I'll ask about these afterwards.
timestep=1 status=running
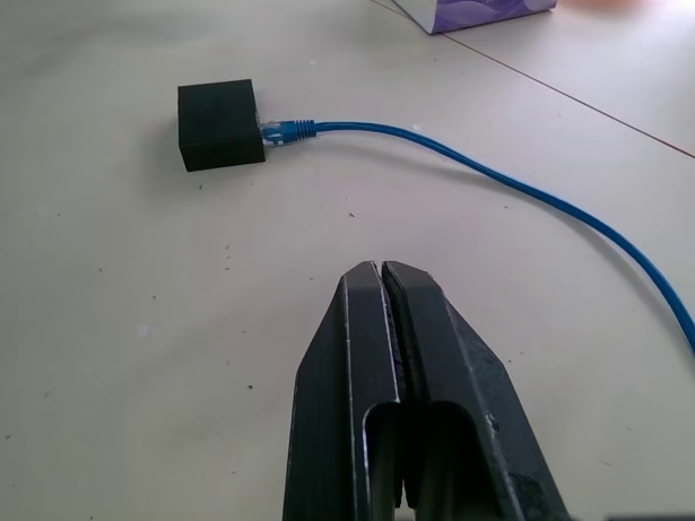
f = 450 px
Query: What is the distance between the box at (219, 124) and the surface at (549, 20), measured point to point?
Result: 28.6 cm.
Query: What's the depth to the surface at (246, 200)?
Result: 21.8 cm.
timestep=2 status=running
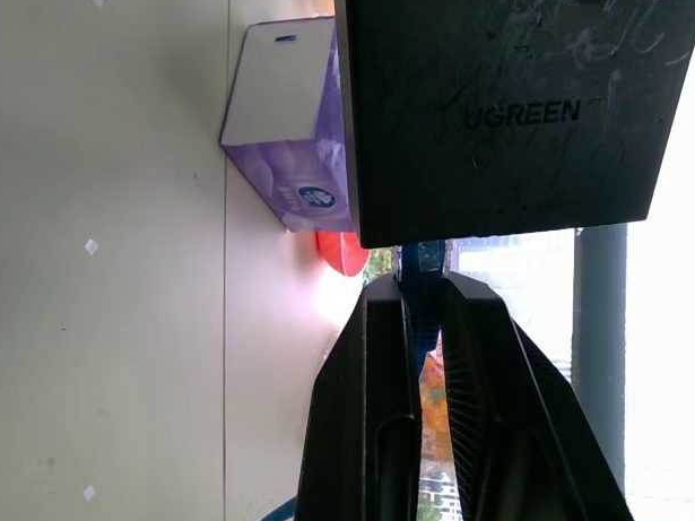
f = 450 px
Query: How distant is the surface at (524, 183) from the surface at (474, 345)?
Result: 2.8 cm.
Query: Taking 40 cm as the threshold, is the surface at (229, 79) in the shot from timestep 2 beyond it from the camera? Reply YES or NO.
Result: NO.
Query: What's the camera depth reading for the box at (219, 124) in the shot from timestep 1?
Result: 23.2 cm.
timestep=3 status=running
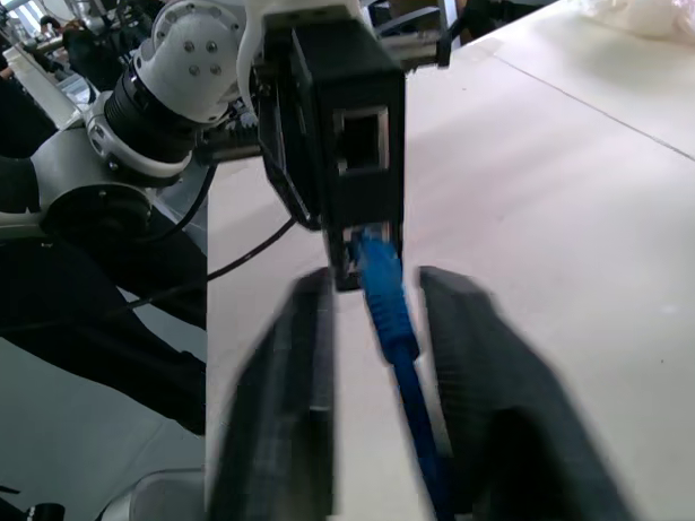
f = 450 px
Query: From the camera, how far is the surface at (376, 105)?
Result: 9.6 cm.
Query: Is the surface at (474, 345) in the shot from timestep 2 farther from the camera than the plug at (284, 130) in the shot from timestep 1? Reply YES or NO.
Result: NO.
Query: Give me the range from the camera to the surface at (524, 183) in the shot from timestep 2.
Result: 7.4 cm.
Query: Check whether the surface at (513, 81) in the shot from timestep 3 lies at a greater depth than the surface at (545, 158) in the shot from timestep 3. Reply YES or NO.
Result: YES.
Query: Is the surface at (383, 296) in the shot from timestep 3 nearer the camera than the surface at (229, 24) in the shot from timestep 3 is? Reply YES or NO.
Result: YES.
